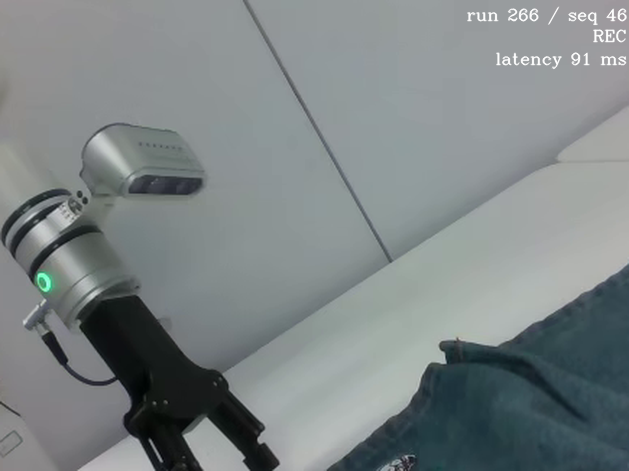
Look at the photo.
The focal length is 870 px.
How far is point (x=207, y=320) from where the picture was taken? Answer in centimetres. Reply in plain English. 86.8 centimeters, roughly.
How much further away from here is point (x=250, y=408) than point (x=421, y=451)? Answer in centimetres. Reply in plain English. That's about 20.8 centimeters.
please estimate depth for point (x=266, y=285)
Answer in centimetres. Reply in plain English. Depth: 88.1 centimeters.
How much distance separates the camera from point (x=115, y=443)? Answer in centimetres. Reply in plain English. Approximately 85.9 centimeters.
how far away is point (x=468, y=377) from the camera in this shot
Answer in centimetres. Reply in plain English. The depth is 53.7 centimeters.
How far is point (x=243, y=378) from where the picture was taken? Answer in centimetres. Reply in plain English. The depth is 82.1 centimeters.
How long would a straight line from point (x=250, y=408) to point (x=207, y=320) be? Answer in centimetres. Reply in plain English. Best guess: 14.7 centimeters.
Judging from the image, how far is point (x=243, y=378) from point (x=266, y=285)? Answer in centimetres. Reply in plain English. 10.6 centimeters or so.
